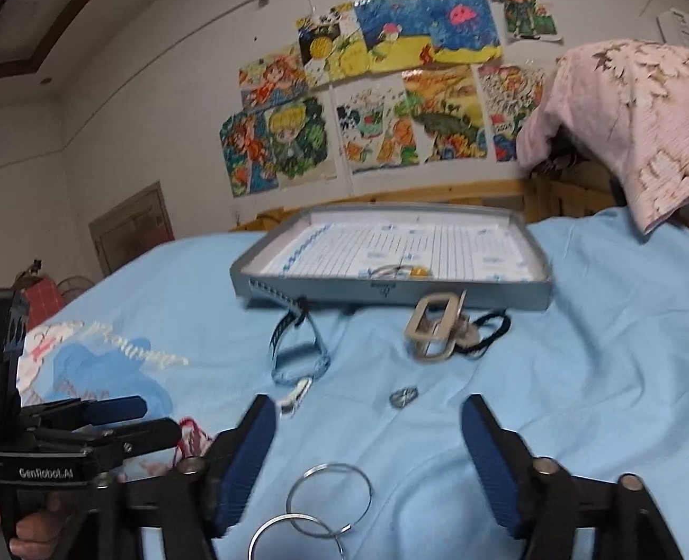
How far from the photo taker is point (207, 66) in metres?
1.20

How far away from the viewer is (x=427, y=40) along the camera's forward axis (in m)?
0.93

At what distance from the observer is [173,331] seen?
350mm

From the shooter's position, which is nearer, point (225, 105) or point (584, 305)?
point (584, 305)

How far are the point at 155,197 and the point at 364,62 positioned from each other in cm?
124.9

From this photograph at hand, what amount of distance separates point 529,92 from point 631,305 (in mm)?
1082

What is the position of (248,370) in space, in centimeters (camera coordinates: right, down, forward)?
(-9.2, 8.4, 29.2)

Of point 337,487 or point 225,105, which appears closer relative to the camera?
point 337,487

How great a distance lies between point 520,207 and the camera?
1023 mm

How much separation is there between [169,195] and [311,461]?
5.611 ft

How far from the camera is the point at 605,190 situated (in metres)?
0.54

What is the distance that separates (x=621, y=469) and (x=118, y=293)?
58.0 centimetres

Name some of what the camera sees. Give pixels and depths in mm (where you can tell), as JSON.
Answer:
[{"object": "small silver charm", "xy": [404, 397], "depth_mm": 205}, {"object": "black hair tie", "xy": [490, 332]}, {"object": "shallow grey tray", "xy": [538, 276]}, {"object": "pink floral cloth", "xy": [665, 117]}]

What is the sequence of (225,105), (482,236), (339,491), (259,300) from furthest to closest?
(225,105) > (482,236) > (259,300) > (339,491)

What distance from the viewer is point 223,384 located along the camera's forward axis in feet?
0.90

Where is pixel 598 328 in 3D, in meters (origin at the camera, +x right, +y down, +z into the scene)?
(0.183, 0.030, 0.182)

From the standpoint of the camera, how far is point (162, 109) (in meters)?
1.34

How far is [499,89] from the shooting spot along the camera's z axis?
928mm
